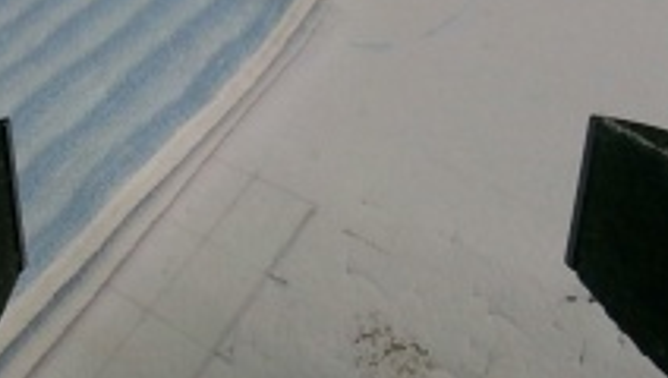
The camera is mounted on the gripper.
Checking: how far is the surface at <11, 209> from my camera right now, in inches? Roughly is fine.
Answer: The depth is 4in.
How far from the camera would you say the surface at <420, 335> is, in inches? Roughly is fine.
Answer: Estimated at 7in.
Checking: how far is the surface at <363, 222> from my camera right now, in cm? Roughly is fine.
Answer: 18cm.
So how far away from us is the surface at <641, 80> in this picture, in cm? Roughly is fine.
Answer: 22cm, roughly.
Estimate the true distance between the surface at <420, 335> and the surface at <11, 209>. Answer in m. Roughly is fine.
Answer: It's about 0.10m.
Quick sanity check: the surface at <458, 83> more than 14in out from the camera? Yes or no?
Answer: No
